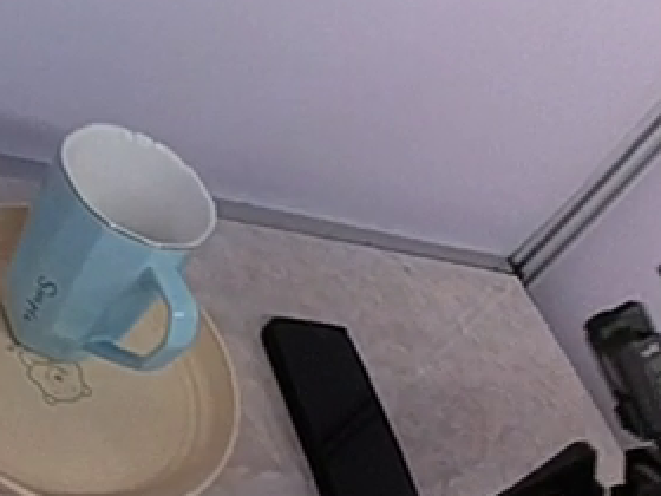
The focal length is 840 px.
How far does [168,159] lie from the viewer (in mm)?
421

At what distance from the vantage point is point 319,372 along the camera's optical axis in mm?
555

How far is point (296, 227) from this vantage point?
720 mm

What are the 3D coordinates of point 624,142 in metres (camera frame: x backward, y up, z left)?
(-0.886, 0.113, -0.328)

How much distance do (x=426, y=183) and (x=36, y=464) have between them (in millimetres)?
498

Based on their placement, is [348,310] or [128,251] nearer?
[128,251]

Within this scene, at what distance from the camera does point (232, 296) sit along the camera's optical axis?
1.880ft

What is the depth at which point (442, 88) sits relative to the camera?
692 millimetres

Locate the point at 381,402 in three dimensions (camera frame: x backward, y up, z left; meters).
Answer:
(-0.597, -0.111, -0.038)

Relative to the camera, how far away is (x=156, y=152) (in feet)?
1.377

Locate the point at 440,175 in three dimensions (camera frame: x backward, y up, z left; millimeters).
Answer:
(-788, 68, -105)

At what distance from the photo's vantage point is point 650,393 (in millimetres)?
320

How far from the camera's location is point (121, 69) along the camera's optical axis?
1.777ft

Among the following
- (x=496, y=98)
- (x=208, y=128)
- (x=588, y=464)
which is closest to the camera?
(x=588, y=464)

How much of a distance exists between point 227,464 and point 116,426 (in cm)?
7.3

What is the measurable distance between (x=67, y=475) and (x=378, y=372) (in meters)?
0.289

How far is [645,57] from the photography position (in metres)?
0.781

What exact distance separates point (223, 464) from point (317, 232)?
34.6 cm

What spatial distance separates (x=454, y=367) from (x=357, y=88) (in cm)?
24.3

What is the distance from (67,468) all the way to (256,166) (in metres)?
0.339

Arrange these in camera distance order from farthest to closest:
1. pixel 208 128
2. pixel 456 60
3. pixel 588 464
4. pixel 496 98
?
pixel 496 98 → pixel 456 60 → pixel 208 128 → pixel 588 464

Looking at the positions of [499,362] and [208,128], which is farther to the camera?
[499,362]
